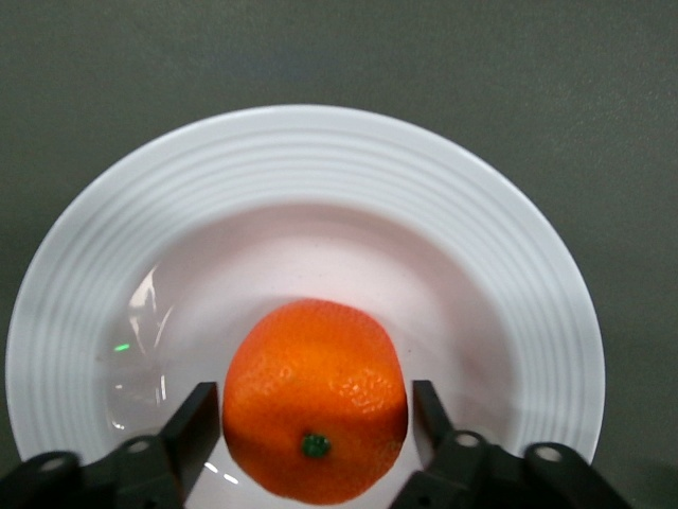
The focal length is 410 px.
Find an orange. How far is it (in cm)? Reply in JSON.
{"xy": [316, 400], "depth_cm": 12.2}
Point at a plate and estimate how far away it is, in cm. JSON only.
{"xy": [250, 211], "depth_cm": 14.8}
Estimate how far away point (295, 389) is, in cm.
12.2
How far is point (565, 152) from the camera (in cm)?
16.8
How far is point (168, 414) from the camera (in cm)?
17.4
